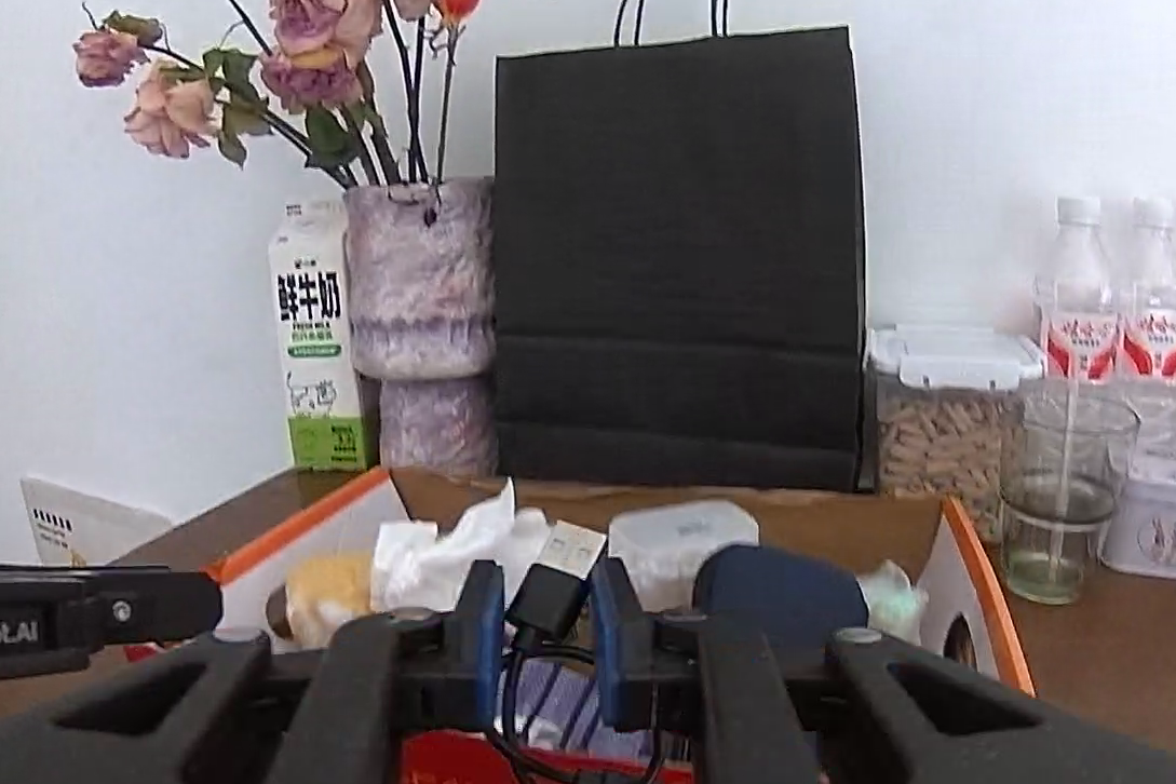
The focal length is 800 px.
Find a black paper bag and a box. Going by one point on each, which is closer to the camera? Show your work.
Black paper bag: at (679, 191), depth ≈ 49.9 cm
Box: at (330, 420), depth ≈ 68.0 cm
Depths: 49.9 < 68.0
Closer: black paper bag
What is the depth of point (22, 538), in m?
1.212
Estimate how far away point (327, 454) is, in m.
0.689
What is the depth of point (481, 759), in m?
0.223
